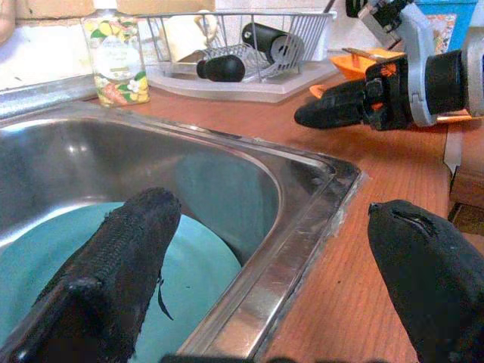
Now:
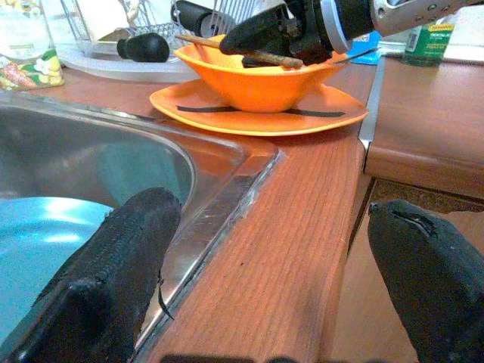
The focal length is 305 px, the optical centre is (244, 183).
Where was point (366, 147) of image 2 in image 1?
[453, 172]
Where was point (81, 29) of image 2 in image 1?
[163, 51]
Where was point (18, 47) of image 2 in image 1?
[116, 70]
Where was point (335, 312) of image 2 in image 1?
hidden
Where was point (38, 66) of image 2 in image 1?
[131, 86]
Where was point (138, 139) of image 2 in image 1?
[220, 154]
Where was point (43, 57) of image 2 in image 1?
[135, 78]
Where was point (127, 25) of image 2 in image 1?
[205, 47]
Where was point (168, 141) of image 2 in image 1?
[248, 156]
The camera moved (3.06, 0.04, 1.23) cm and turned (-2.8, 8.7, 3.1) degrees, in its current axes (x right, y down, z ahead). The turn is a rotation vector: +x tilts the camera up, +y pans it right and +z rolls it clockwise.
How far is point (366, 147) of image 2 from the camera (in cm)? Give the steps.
Match in image 1: (453, 172)
Lens distortion: small
With the camera's turn undone = (453, 172) rotated by (2.8, -8.7, -3.1) degrees = (390, 149)
Parallax in x = 390 - 366 = 24 px
Pixels from centre = 390 - 244 = 146 px
Depth = (focal length * move right - pixels from centre * move ahead) / parallax = (305 * 3.06 - 146 * 1.23) / 24 = (933.3 - 179.58) / 24 = 753.72 / 24 = 31.4 cm
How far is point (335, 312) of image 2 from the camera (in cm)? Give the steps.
Match in image 1: hidden, so can't triangulate
Estimated depth ~ 15.4 cm
